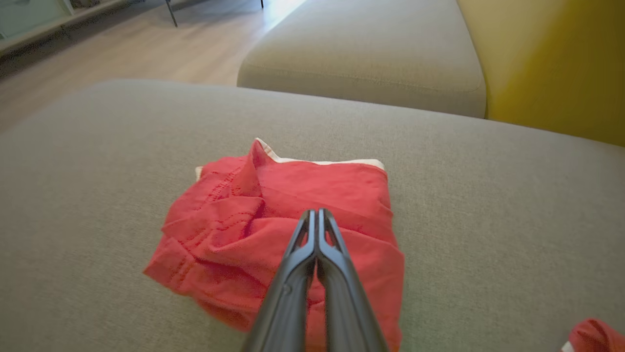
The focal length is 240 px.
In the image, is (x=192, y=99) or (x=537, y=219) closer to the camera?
(x=537, y=219)

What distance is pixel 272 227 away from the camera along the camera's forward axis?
0.130 metres

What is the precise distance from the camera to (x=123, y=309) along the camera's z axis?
18.0 centimetres

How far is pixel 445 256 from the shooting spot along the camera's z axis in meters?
0.194

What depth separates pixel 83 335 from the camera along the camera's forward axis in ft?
0.561

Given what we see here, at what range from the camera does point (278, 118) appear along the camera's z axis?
325mm

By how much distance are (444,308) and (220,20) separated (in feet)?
7.765

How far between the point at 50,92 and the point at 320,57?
1636 mm

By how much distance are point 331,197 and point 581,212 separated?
10.01 inches

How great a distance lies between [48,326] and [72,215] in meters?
0.105

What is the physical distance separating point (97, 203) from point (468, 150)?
1.346 feet

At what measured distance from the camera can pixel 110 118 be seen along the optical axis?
13.45 inches

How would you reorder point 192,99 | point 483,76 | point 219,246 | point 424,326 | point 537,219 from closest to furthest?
1. point 219,246
2. point 424,326
3. point 537,219
4. point 192,99
5. point 483,76

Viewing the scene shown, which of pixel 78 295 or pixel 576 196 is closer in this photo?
pixel 78 295

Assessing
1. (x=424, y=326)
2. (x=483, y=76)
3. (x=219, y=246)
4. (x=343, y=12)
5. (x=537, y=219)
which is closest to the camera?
(x=219, y=246)

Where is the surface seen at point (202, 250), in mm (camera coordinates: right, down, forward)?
(-56, 28, 122)

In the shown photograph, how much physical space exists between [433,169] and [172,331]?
10.89 inches

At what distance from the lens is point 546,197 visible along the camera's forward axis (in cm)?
23.4

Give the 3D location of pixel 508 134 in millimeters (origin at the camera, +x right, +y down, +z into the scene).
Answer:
(256, -81, 309)

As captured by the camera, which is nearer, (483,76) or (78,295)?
(78,295)

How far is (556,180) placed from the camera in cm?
25.2

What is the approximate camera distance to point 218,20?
6.064ft

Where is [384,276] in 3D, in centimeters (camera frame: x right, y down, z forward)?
(4.1, 4.6, 13.7)
